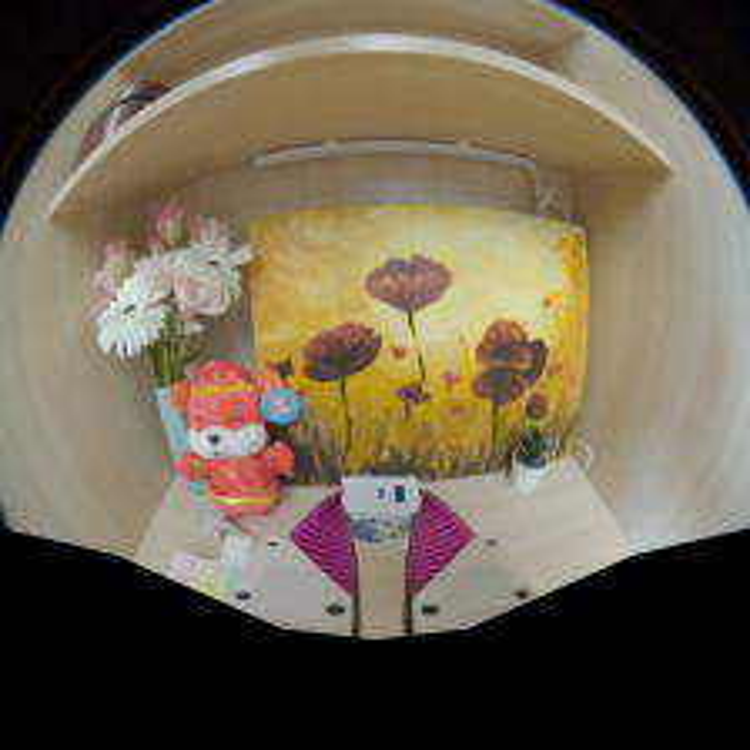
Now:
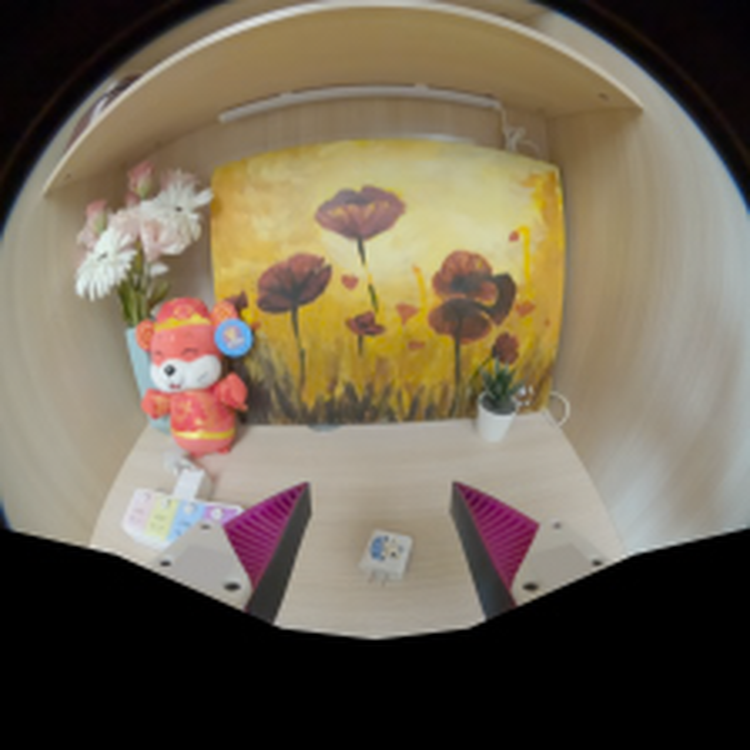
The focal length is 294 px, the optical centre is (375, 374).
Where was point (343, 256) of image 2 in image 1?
[393, 326]
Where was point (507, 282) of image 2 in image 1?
[540, 347]
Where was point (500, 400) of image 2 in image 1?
[534, 456]
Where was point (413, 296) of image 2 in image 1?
[458, 365]
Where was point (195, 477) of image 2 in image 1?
[243, 543]
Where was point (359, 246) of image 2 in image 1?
[409, 317]
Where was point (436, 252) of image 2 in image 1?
[480, 322]
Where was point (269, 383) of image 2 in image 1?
[313, 448]
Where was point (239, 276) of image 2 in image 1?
[284, 341]
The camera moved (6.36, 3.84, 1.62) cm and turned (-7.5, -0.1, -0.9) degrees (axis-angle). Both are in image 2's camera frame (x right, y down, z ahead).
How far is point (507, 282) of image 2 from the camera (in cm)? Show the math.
In image 1: (540, 347)
Lens distortion: too large to triangulate
Estimated depth: about 35.1 cm
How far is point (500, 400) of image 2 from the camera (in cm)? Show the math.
In image 1: (534, 456)
Lens distortion: too large to triangulate
Estimated depth: about 37.5 cm
